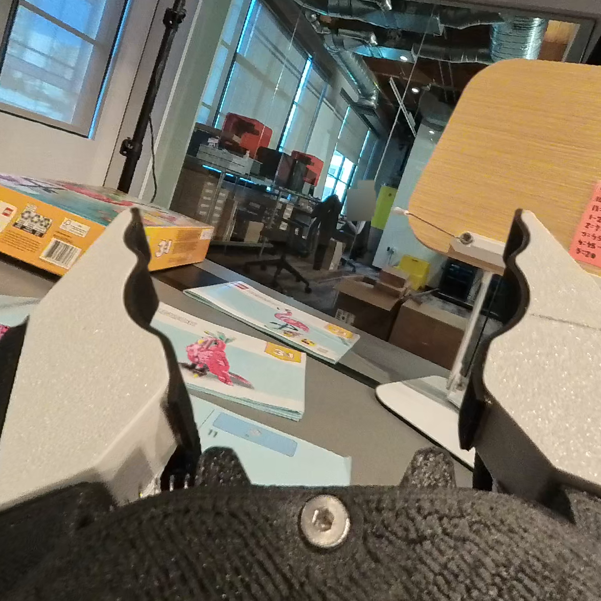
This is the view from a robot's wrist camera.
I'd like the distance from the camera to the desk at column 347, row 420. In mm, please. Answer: 338 mm.
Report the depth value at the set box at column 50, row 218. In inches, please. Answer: 16.2 in.
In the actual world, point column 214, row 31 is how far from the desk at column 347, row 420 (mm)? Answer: 3920 mm.
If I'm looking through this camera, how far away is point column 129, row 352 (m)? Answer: 0.082 m.
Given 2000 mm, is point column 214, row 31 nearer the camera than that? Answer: Nope.
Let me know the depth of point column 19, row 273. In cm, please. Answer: 39.9 cm.
